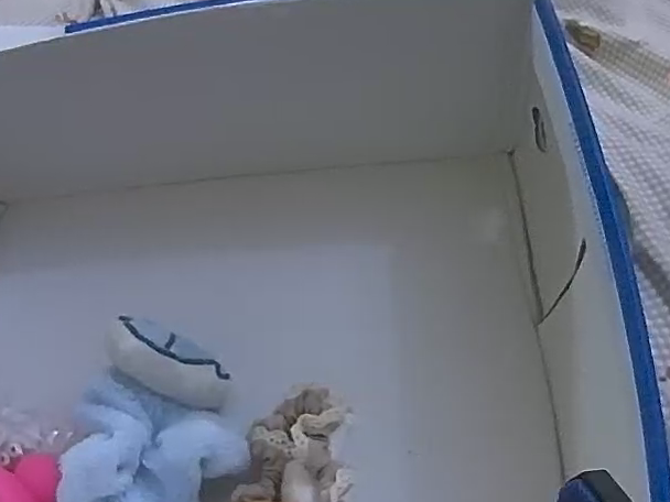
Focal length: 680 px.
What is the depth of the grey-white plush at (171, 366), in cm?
32.5
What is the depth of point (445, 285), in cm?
34.3
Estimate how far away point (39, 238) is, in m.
0.408
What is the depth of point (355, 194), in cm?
37.8
